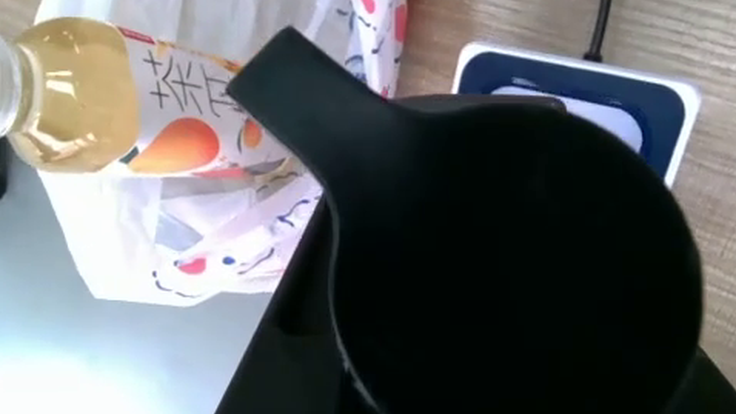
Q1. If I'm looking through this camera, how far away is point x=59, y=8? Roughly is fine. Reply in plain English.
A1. About 0.33 metres.

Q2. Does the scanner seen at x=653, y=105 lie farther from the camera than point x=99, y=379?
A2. no

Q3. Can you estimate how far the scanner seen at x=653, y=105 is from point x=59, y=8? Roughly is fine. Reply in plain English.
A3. My estimate is 0.35 metres.

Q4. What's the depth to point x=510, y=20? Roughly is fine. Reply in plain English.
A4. I'd say 0.27 metres.

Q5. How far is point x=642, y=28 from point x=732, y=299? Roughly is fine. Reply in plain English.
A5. About 0.14 metres, straight-line.

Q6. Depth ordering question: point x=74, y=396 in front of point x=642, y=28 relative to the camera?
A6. no

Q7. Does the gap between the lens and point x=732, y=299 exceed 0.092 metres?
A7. yes

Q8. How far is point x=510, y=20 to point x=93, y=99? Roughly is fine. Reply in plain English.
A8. About 0.21 metres apart.

